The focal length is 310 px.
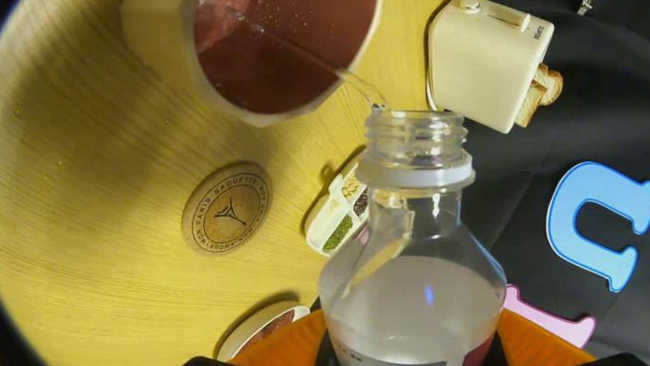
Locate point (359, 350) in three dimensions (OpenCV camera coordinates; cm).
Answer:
(0.7, 6.0, 8.3)

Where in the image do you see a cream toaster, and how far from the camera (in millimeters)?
[488, 60], 320 millimeters

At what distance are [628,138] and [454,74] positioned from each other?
58.9 centimetres

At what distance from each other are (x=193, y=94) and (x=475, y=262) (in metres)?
0.194

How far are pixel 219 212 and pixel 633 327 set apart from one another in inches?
35.23

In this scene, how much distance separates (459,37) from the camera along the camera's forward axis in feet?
1.075

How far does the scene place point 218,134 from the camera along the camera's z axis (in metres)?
0.219

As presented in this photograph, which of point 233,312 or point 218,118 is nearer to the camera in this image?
point 218,118

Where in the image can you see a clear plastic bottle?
(413, 267)

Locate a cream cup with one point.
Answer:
(259, 14)

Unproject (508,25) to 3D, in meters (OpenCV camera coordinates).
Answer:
(0.217, -0.237, 0.291)

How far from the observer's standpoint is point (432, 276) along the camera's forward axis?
0.263 ft

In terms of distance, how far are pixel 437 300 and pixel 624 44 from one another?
1120 millimetres

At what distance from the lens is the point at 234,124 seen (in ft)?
0.743

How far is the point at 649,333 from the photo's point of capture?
334 mm

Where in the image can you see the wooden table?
(82, 154)

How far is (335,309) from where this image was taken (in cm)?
9.0

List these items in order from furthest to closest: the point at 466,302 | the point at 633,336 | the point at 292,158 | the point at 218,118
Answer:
1. the point at 633,336
2. the point at 292,158
3. the point at 218,118
4. the point at 466,302

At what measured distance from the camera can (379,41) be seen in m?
0.312

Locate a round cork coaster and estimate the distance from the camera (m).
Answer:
(227,208), 0.256 m

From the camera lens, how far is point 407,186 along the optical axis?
0.081m

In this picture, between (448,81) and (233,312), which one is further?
(448,81)

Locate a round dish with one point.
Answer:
(264, 328)
